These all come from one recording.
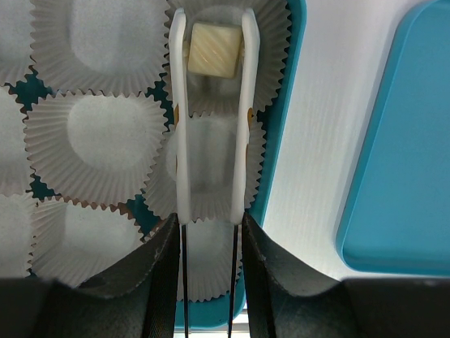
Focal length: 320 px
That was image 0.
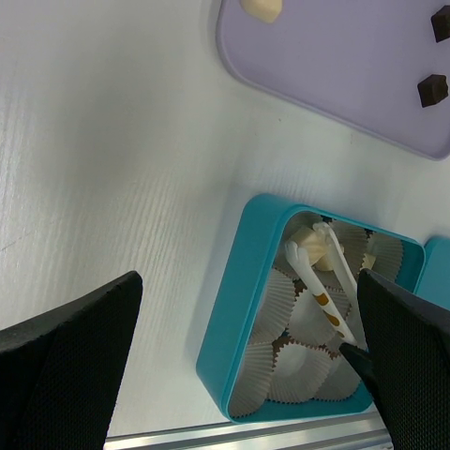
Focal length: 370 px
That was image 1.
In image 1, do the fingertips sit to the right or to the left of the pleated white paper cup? Left
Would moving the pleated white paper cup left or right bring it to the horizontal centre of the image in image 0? Right
